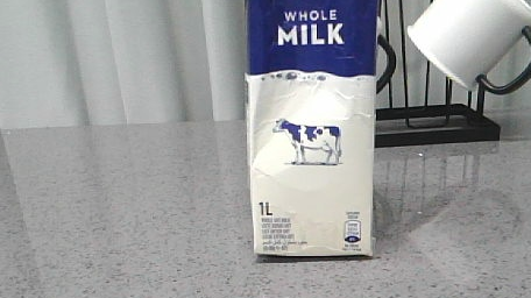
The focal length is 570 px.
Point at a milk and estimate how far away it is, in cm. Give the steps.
Pixel: (312, 119)
Opposite edges: (247, 118), (374, 118)
Apparent size = 374 - 247 = 127 px
Real size ~ 7.2 cm
Distance from the camera = focal length * real size / apparent size = 570 * 7.2 / 127 = 32.3 cm
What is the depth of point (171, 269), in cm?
36.1
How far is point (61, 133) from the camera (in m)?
0.743
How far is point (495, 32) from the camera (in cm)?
52.6
